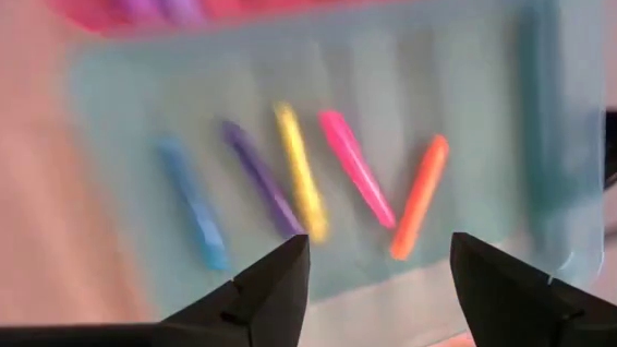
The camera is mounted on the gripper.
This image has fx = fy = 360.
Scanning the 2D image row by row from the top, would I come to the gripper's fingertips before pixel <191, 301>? Yes.
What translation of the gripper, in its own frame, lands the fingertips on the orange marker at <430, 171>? Right by 1.7 inches, down by 0.8 inches, forward by 5.3 inches.
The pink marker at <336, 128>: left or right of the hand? Left.
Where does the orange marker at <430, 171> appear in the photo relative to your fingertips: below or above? Above.
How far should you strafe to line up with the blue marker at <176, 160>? Left by 4.5 inches.
